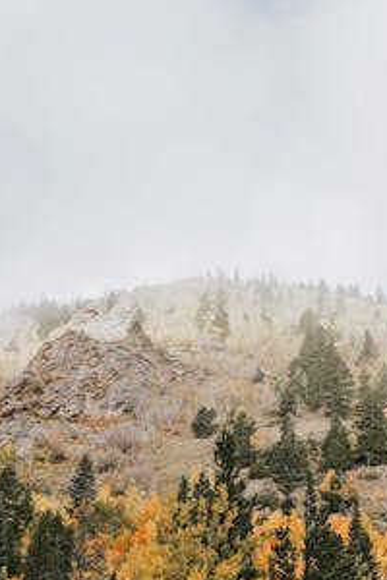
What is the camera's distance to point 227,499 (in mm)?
27592

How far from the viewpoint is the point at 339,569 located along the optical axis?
28.3m

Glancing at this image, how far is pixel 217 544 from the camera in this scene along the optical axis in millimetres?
26070

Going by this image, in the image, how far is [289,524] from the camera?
29455mm

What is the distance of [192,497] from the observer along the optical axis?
27613 millimetres

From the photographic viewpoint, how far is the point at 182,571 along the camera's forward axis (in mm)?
24512

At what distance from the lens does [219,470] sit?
101ft

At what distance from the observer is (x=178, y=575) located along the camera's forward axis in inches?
965

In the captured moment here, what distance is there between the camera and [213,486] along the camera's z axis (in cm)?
2827
